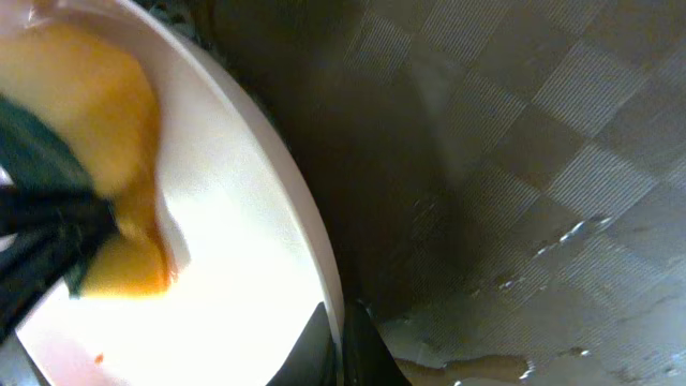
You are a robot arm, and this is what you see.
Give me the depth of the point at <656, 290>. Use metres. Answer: The camera is 0.067 metres from the point at <656, 290>.
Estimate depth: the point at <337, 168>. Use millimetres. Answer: Depth: 92 millimetres.
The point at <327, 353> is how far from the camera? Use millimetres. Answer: Close to 67 millimetres.
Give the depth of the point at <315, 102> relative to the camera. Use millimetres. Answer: It's about 90 millimetres away.
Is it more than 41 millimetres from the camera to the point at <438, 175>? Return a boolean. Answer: True
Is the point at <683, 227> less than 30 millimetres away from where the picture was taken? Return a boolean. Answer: False
